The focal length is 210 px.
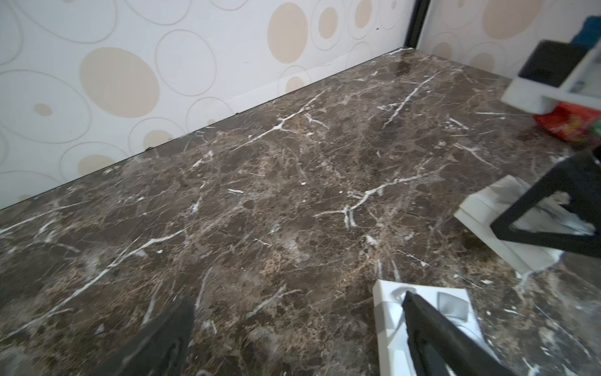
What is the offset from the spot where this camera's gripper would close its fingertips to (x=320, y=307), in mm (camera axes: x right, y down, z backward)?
(23, 66, -120)

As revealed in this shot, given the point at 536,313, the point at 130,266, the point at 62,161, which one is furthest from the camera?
the point at 62,161

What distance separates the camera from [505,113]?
1.290 ft

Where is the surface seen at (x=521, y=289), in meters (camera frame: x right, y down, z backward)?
(0.226, 0.098, -0.213)

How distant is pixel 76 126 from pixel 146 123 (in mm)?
97

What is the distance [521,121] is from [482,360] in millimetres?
494

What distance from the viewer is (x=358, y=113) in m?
0.43

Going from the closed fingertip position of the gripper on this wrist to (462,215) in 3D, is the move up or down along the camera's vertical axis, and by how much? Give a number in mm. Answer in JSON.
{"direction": "up", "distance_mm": 21}

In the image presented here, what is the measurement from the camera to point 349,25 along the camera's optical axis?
21.04 inches

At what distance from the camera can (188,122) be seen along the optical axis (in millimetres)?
452

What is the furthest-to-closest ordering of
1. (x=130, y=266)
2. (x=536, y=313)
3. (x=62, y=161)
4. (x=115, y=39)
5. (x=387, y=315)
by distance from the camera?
(x=62, y=161) > (x=115, y=39) > (x=130, y=266) > (x=536, y=313) > (x=387, y=315)

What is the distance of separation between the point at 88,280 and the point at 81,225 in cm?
9.4

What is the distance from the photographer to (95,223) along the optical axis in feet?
0.99

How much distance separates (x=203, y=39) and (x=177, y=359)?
0.46 meters

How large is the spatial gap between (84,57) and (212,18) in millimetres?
205

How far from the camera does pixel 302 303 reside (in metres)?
0.22

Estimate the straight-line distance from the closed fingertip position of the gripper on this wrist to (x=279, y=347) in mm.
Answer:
137

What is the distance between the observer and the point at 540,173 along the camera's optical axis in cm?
30.2

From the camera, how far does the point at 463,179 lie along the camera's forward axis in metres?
0.30

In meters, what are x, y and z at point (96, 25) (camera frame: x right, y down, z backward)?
(-0.294, -0.220, -0.307)

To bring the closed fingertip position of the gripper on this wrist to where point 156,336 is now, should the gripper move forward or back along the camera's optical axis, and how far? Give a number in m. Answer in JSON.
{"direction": "back", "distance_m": 0.024}

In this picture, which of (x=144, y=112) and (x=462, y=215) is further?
(x=144, y=112)

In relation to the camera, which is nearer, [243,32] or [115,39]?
[115,39]

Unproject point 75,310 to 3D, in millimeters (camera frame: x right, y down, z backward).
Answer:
(-242, 127, -229)

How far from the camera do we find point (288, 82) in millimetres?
531

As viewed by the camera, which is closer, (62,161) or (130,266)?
(130,266)

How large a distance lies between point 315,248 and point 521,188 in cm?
21.6
